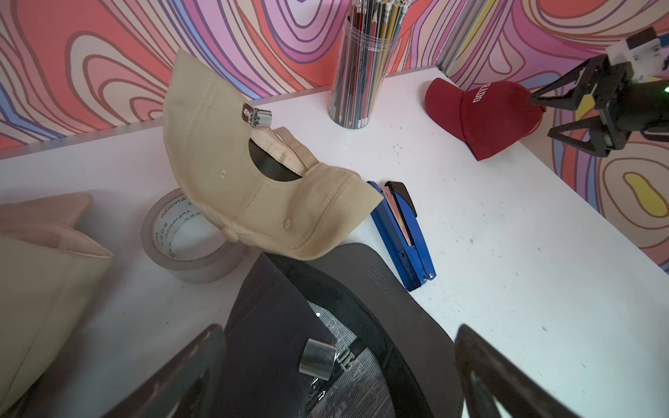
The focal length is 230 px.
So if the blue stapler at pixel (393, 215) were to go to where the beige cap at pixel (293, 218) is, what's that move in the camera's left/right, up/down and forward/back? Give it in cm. left: 13.0 centimetres; down: 0.0 centimetres; back: 7.8 centimetres
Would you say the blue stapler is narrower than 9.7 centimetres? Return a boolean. true
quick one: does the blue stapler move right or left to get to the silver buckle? left
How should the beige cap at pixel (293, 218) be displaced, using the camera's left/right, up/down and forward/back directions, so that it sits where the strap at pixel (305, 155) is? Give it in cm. right: 0.7 centimetres; up: 7.4 centimetres; forward: 4.5 centimetres
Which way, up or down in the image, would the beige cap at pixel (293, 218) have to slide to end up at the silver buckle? up
